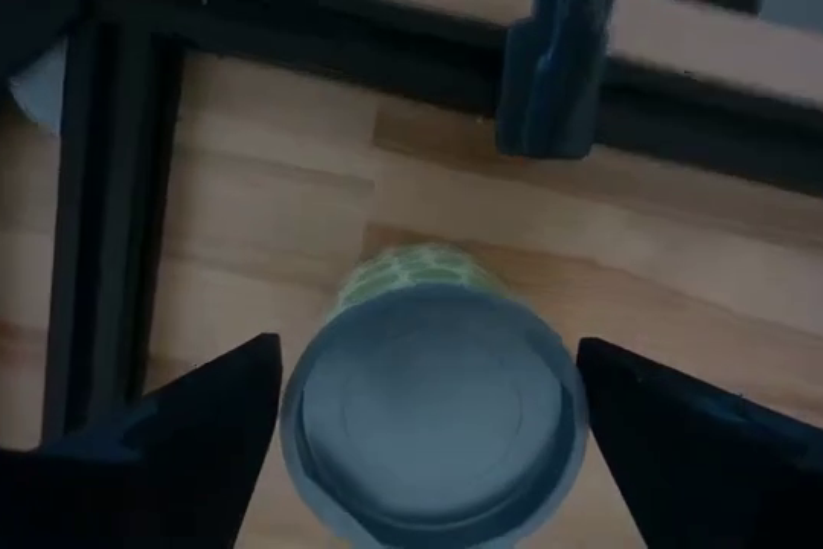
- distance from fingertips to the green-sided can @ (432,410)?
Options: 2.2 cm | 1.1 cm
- 1.1 cm
